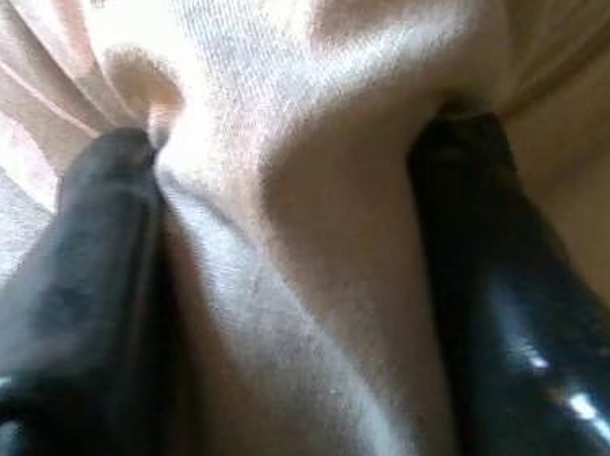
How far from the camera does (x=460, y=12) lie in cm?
6.1

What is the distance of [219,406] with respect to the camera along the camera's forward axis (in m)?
0.064

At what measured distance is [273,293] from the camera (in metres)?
0.061

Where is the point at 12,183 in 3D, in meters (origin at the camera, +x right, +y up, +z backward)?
(-0.045, 0.007, -0.098)

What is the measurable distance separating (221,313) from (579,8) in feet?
0.213

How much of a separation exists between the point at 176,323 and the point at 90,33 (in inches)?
1.42

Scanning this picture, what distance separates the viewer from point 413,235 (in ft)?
0.216

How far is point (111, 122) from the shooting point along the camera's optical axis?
0.090 meters

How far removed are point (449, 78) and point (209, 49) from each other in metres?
0.023

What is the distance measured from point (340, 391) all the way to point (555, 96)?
2.51 inches

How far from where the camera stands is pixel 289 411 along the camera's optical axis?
0.062 m

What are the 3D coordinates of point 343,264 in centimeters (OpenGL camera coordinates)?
(0.3, -0.3, -6.1)

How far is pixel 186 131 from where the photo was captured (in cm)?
6.4

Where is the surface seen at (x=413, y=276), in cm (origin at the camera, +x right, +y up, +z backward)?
(1.0, -0.5, -6.4)

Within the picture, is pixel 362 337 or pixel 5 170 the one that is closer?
pixel 362 337

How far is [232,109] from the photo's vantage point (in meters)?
0.061

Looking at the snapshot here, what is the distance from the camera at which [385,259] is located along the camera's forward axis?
6.3cm

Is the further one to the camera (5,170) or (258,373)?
(5,170)

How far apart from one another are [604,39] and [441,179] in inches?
1.89

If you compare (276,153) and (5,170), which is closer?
(276,153)

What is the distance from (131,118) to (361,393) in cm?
4.6
